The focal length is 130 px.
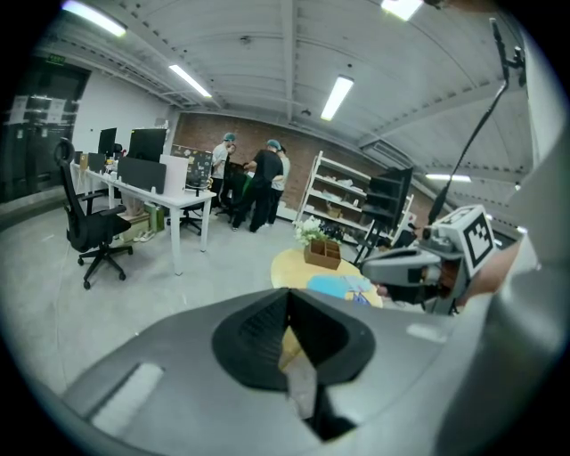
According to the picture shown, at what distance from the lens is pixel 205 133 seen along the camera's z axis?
3.241 metres

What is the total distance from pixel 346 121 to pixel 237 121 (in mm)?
2933

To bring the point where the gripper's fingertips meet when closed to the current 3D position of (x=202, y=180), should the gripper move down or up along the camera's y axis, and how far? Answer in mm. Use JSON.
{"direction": "up", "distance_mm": 438}

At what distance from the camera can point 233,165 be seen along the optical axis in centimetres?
225.5

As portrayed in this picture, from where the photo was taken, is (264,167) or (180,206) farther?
(264,167)

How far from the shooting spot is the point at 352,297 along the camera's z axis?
0.534 m

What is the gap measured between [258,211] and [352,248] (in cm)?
263.7

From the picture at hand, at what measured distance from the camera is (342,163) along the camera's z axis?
11.627 ft

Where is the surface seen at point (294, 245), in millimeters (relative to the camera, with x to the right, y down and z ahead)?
(162, 464, 2564)

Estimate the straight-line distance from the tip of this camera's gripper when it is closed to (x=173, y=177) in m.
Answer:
1.201

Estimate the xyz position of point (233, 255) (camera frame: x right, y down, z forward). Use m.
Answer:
(-0.697, 0.452, 1.700)

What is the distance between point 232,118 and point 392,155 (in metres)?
4.515

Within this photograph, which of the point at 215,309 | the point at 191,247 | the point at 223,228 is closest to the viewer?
the point at 215,309

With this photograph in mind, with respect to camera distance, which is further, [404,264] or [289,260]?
[289,260]

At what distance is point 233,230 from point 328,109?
269.4cm

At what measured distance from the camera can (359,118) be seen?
2.207 metres

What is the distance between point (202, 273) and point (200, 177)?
38.01 inches

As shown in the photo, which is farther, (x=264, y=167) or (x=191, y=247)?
(x=264, y=167)

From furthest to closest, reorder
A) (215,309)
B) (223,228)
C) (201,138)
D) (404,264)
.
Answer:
(201,138) → (223,228) → (404,264) → (215,309)

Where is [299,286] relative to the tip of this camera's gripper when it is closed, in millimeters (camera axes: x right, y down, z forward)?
(50, 222, 424)

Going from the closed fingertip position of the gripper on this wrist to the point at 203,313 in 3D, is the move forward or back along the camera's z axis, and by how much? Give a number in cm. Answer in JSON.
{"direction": "back", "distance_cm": 5.5}

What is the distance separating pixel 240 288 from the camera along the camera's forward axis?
4.055 feet

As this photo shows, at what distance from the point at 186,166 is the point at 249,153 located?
118.21 inches

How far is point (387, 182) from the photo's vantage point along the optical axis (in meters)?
1.613

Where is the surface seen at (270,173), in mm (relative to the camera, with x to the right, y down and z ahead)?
(-256, -791, 2120)

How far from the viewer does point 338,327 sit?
0.052m

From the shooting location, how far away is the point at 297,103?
6.936 feet
